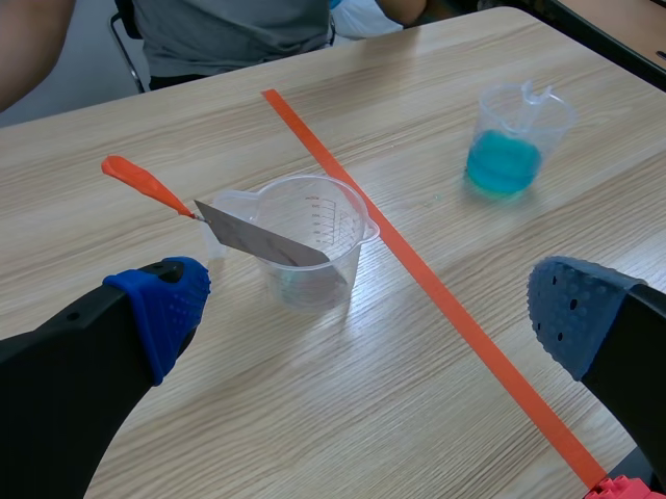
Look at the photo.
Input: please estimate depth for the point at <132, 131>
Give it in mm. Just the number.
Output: 474
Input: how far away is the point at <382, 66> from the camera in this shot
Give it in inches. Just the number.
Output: 23.4
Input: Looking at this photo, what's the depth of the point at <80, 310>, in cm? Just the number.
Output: 7.7
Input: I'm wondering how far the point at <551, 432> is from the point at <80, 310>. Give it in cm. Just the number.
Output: 34.0
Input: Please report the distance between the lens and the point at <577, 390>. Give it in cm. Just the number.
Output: 33.1
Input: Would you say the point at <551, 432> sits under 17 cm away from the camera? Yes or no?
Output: No
